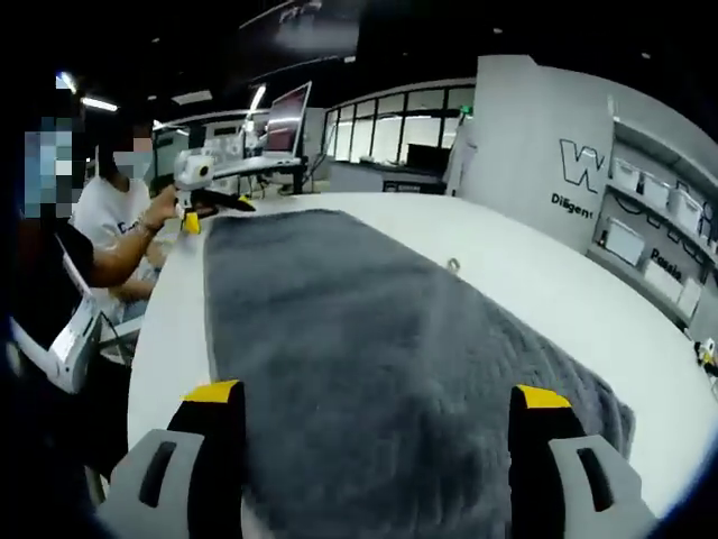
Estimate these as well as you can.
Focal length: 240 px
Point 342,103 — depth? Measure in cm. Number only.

519.7

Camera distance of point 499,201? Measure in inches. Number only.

91.4

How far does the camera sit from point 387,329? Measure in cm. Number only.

22.6

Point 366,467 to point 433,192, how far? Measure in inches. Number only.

113.6

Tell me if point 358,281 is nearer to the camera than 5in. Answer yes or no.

no

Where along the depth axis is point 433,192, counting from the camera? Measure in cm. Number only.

265.0

